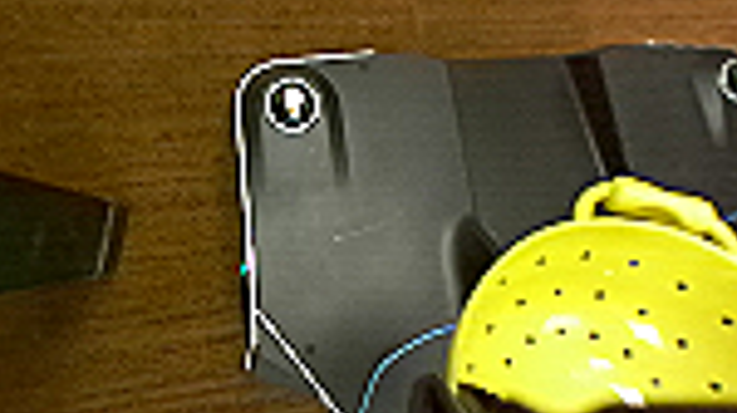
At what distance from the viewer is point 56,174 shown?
0.65 meters

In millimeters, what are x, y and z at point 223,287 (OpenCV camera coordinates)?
(-220, 123, 676)

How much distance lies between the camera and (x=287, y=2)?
2.412 ft

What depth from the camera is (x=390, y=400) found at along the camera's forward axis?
1.339 feet

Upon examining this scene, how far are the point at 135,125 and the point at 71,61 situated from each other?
13.3 centimetres

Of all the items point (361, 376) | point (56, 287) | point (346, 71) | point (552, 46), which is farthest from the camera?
point (552, 46)

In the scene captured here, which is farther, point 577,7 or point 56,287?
point 577,7

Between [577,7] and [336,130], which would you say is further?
[577,7]

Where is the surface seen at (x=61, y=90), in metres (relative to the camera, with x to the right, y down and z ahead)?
(-0.459, -0.173, 0.659)

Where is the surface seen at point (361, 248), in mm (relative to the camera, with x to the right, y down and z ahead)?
(-7, 41, 433)

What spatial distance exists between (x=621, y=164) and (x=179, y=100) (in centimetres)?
62.1

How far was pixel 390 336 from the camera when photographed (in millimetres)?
418

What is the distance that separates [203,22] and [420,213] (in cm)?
50.4

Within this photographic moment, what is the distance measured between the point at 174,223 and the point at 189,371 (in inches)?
8.65

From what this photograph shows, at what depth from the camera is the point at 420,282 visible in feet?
1.42

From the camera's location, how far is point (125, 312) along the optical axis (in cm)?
64.8

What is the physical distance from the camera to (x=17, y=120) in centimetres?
64.5

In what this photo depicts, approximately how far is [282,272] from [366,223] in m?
0.09

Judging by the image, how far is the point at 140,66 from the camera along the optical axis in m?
0.68

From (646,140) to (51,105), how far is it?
0.81 meters

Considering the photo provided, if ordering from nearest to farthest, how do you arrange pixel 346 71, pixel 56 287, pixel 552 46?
pixel 346 71
pixel 56 287
pixel 552 46

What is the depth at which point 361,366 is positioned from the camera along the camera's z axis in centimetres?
40.9
